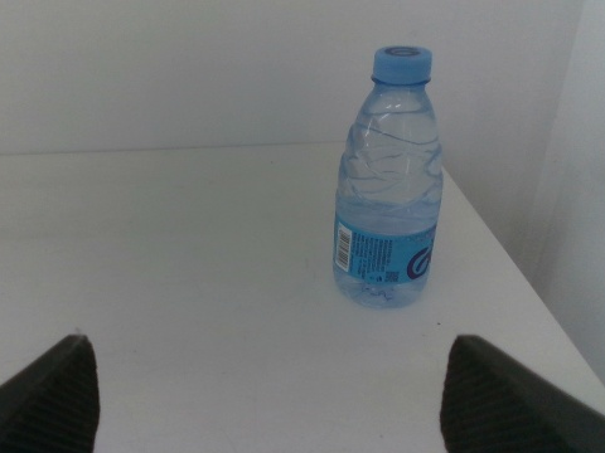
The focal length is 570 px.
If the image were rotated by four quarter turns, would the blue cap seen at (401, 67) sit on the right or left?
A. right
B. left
A
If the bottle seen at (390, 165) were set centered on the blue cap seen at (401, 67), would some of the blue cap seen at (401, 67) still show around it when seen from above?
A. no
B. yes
A
